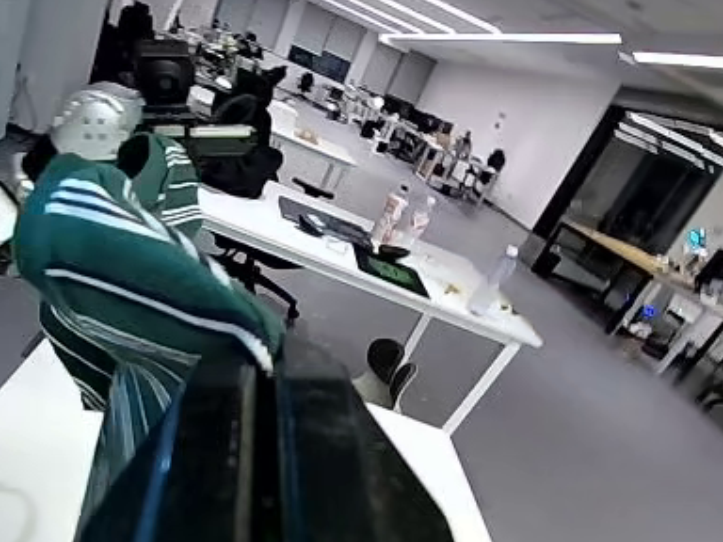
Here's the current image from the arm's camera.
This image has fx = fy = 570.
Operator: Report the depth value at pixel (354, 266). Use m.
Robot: About 1.389 m
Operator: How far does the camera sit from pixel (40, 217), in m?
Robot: About 0.101 m
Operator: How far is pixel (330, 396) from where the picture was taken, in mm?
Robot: About 73 mm
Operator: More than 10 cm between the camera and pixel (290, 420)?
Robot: Nope
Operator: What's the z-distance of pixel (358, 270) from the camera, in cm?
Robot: About 137.5 cm
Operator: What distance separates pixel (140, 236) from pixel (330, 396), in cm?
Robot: About 5.2 cm
